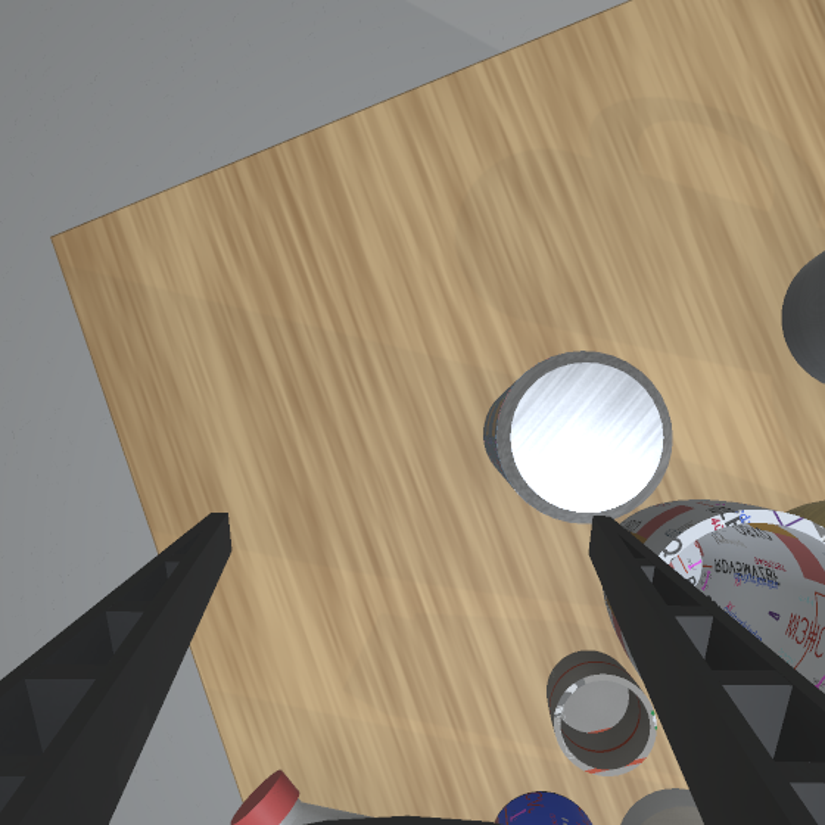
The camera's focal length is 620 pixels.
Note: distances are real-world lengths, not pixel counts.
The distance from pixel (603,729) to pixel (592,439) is 20 cm.
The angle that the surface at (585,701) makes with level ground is 0°.
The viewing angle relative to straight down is 5°.
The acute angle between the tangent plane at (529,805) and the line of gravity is 0°.
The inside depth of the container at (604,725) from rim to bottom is 3 cm.
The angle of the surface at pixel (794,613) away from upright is 5°.
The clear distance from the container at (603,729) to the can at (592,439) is 8 cm.
